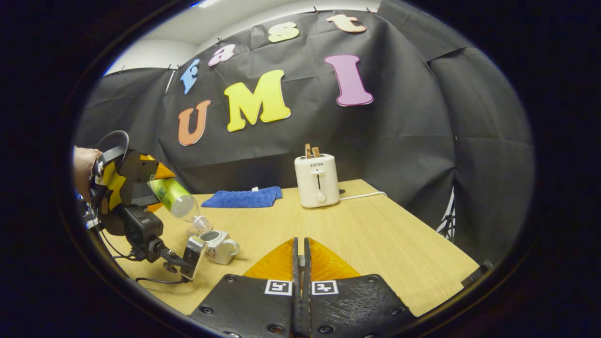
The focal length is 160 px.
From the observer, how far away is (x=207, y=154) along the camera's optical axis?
76.1 centimetres

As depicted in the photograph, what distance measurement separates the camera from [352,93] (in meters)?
0.538

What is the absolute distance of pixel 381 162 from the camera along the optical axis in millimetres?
601

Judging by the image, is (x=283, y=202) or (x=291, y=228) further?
(x=283, y=202)

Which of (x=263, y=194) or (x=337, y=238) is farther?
(x=263, y=194)

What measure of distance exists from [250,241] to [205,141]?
0.737 metres

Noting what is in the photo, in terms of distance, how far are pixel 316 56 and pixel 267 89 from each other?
32.7cm

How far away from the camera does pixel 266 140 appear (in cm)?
69.2

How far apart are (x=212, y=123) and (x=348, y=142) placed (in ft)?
2.458

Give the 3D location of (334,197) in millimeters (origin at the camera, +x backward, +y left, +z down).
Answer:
(-447, -103, 95)

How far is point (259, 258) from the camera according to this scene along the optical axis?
232mm

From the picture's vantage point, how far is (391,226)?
0.267 m

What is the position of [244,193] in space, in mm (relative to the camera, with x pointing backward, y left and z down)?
(-659, 252, 123)

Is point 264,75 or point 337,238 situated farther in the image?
point 264,75

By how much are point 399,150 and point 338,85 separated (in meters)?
0.405

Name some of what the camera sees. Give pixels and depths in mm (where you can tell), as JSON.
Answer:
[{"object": "wooden table", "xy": [379, 234], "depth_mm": 252}, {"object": "bottle", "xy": [176, 199]}, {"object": "blue cloth", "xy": [241, 198], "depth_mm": 597}, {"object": "white toaster", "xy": [316, 181], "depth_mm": 437}, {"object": "teapot", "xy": [219, 244], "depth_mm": 202}]

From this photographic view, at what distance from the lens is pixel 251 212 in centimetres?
47.7

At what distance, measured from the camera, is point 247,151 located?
0.717 m
